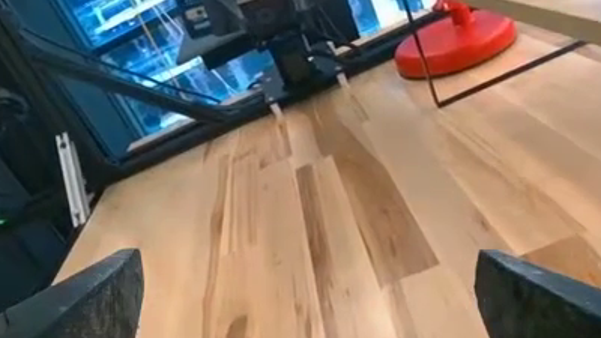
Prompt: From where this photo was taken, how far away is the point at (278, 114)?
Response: approx. 717mm

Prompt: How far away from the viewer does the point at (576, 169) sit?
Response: approx. 365mm

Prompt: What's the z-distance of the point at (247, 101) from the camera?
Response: approx. 755mm

